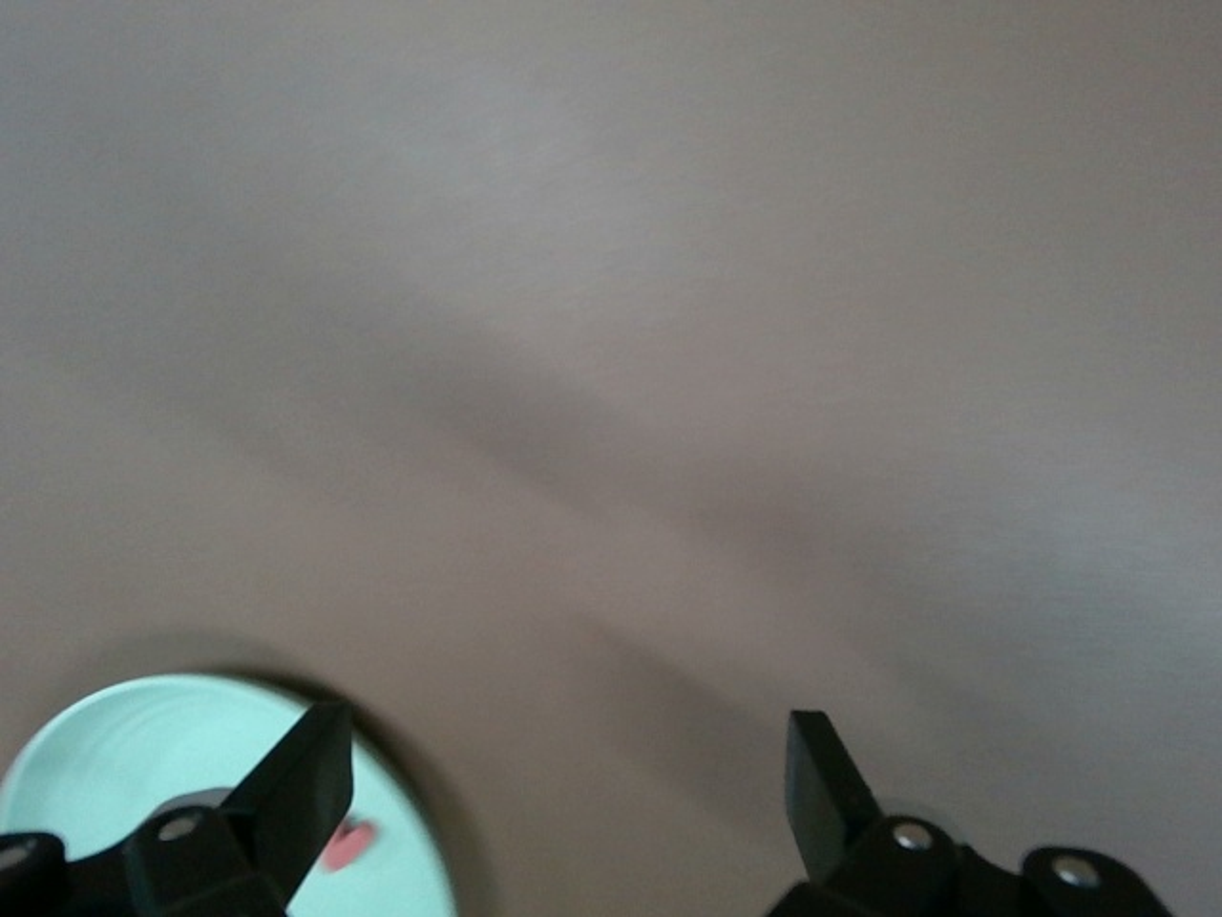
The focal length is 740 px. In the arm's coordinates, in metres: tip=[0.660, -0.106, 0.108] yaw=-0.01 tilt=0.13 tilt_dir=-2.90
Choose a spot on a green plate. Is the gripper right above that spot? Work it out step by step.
Green plate: pixel (117, 765)
Where the gripper would land: (627, 597)
Error right in the image ≈ -0.221 m
Error up in the image ≈ -0.080 m
Image right, in the arm's axes = (cos(yaw), sin(yaw)) = (cos(-0.01), sin(-0.01)) = (1.000, -0.010)
Image up, in the arm's axes = (-sin(yaw), cos(yaw)) = (0.010, 1.000)
Move = error right × image right + error up × image up = -0.221 × (1.000, -0.010) + (-0.080) × (0.010, 1.000) = (-0.222, -0.078) m
Target = tip + move = (0.660, -0.106) + (-0.222, -0.078) = (0.438, -0.184) m
Distance to move = √((-0.222)² + (-0.078)²) = 0.235 m
Lined up (within 0.02 m)? 0.235 ≥ 0.02, so no
